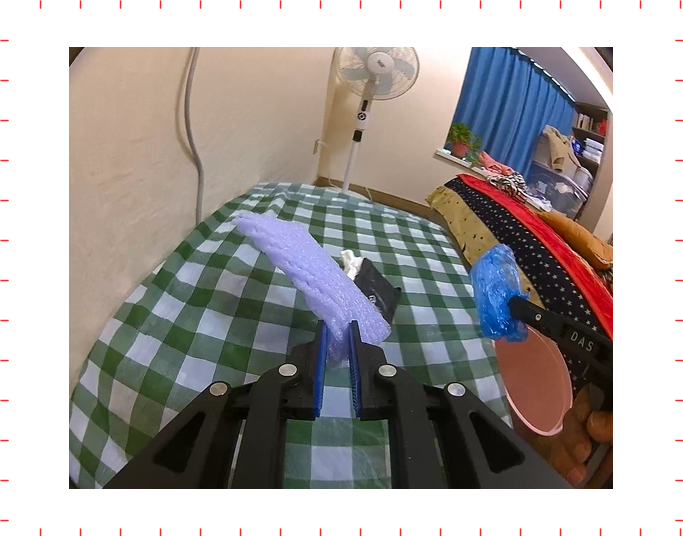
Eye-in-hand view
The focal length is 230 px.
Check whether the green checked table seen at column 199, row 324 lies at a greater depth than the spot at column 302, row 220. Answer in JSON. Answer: {"estimate": false}
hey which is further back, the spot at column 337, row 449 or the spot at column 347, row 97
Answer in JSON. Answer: {"estimate": "spot at column 347, row 97"}
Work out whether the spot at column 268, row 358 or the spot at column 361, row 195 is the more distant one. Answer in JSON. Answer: {"estimate": "spot at column 361, row 195"}
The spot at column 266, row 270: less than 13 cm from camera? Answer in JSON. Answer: {"estimate": false}
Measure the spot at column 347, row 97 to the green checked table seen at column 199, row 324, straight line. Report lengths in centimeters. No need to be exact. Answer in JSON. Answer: {"estimate_cm": 150}
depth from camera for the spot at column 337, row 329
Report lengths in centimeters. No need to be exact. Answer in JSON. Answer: {"estimate_cm": 13}
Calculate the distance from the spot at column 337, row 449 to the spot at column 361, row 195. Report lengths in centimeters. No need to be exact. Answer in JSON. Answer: {"estimate_cm": 151}
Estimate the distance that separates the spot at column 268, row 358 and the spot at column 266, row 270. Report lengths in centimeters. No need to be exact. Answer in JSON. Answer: {"estimate_cm": 12}
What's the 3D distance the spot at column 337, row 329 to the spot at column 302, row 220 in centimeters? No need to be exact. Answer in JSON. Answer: {"estimate_cm": 32}
